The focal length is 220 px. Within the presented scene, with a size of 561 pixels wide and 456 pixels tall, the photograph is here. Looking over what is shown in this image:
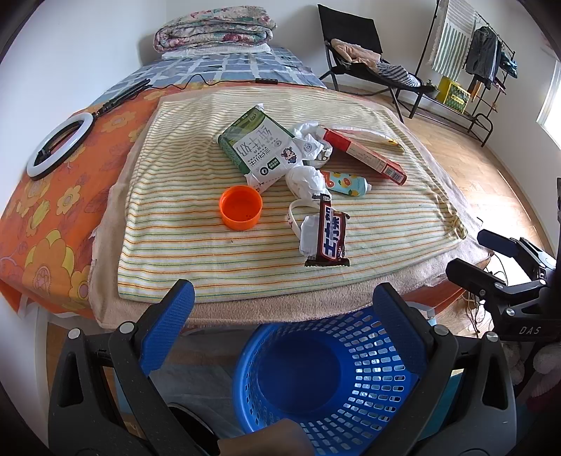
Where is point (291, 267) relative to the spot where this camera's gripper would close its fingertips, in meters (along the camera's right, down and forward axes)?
(0.011, 0.012, 0.086)

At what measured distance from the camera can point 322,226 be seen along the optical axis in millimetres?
213

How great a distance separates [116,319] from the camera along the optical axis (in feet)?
0.499

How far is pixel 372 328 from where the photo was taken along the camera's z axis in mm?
292

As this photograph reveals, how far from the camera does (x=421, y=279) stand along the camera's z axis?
0.743 ft

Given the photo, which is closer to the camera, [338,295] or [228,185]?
[338,295]

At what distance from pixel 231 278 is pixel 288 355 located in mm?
329

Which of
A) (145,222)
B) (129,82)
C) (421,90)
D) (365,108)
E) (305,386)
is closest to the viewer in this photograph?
(145,222)

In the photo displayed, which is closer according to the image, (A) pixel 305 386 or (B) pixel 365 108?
(A) pixel 305 386

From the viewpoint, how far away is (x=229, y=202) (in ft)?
0.784

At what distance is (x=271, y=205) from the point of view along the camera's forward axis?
0.257 meters

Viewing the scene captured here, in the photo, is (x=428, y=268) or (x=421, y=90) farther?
(x=421, y=90)

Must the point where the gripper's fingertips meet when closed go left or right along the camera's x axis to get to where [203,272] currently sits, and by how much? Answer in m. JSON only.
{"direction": "left", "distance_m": 0.076}

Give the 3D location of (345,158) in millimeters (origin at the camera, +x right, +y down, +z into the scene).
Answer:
(107, -106, 339)

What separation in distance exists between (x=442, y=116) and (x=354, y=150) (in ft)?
8.529

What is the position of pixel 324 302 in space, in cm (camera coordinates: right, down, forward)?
(4.2, 8.1, 20.1)

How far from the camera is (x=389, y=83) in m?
0.883

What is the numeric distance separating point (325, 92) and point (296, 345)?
0.630 metres

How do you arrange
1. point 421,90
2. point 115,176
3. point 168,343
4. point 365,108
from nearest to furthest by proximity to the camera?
1. point 168,343
2. point 115,176
3. point 365,108
4. point 421,90

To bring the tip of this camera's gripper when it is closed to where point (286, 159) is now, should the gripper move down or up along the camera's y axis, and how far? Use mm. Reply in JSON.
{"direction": "up", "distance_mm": 107}

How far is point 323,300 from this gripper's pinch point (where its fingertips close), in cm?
9.2

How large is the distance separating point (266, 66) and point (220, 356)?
1.047 m

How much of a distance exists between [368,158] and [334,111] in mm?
235

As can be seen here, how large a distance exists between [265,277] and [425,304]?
1.365 feet

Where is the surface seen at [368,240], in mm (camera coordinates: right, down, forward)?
(106, 23, 249)

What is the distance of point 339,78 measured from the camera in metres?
1.583

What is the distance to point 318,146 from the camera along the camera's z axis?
0.879ft
